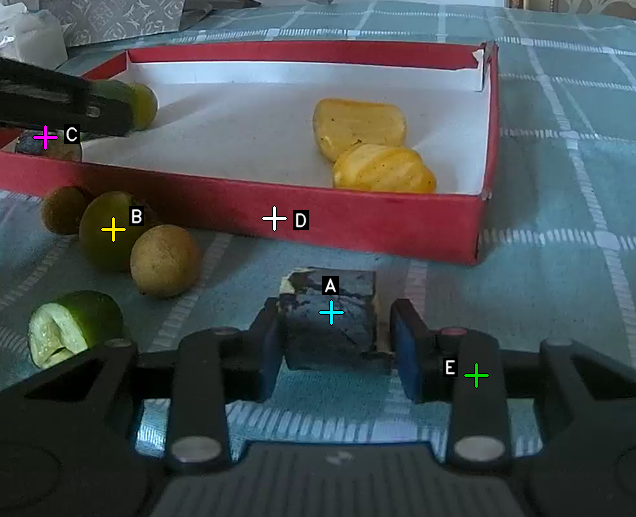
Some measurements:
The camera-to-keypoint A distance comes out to 132 mm.
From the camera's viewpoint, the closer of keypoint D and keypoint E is keypoint E.
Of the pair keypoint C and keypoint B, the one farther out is keypoint C.
